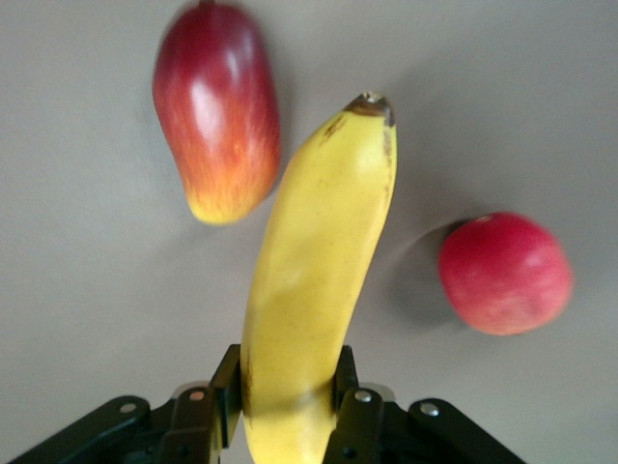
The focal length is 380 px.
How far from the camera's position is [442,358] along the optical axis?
31.8cm

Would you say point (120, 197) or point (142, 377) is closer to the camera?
point (120, 197)

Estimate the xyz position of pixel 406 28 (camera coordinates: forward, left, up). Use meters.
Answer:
(0.235, -0.059, 0.131)

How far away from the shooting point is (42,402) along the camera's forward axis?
314 millimetres

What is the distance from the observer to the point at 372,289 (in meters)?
0.292

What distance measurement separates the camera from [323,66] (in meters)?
0.240

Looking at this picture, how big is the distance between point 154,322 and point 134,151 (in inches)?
5.23

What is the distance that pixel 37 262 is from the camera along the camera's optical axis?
0.274m

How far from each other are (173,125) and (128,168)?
77 mm

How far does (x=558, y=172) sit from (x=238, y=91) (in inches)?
9.13

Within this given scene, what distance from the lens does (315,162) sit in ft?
0.383

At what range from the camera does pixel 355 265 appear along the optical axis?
4.87 inches

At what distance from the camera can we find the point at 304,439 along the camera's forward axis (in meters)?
0.139

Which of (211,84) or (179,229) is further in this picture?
(179,229)

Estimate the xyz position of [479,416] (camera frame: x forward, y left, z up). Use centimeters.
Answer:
(34.2, -15.4, -16.6)

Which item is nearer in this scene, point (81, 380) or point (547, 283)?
point (547, 283)

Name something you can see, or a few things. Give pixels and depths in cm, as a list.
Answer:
- pinkish-red round fruit (505, 275): 21.9 cm
- red-and-yellow oblong fruit (217, 112): 19.2 cm
- banana (319, 261): 12.0 cm

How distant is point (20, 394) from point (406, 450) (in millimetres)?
346
